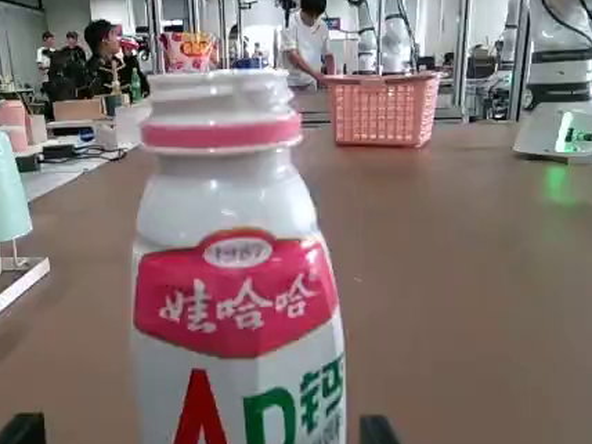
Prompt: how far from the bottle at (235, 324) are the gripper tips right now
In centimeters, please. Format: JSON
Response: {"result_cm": 4.8}

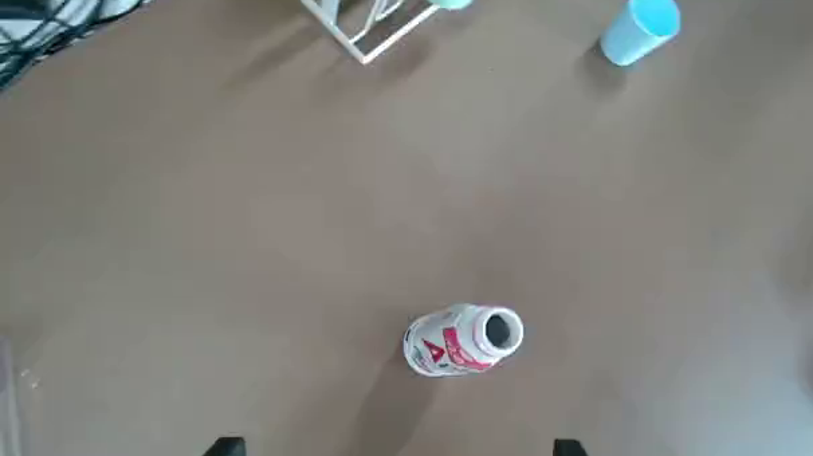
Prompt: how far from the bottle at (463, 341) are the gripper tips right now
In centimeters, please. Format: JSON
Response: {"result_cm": 27.2}

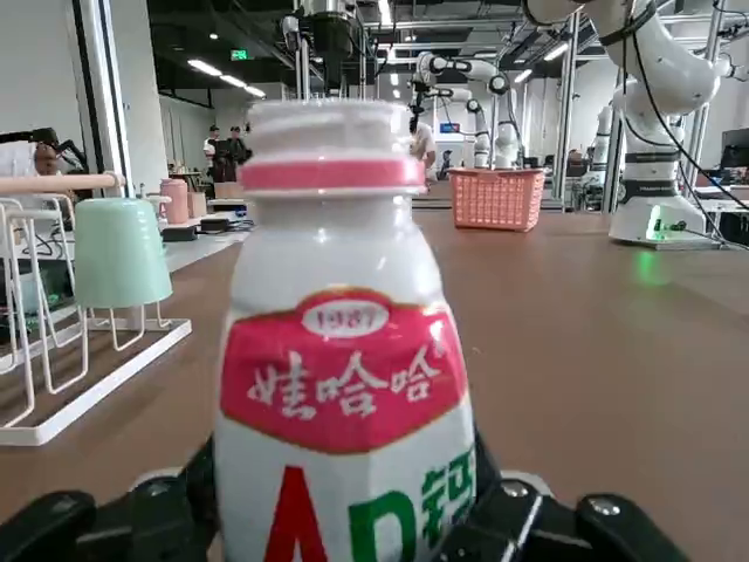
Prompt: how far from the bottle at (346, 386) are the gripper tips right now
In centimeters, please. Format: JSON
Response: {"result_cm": 8.6}

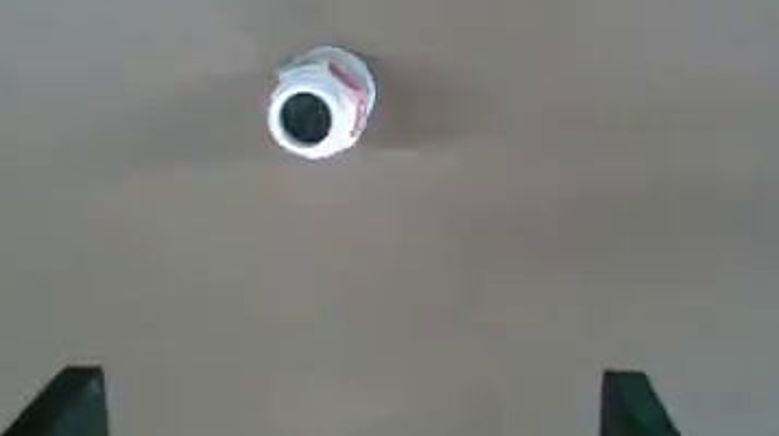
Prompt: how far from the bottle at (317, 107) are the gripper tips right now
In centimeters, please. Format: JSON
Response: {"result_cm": 30.6}

